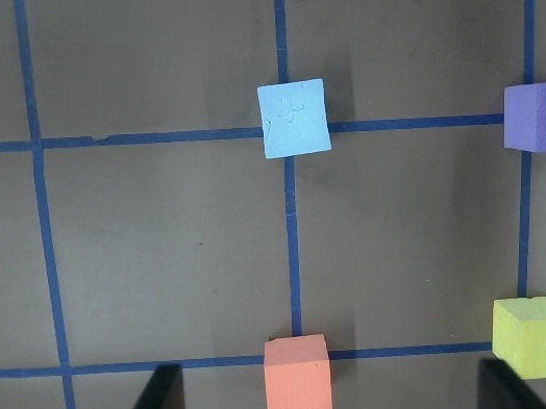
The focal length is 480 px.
Q: For this image, determine the depth of the orange cube at (297, 375). A rough figure will do.
A: 45 cm
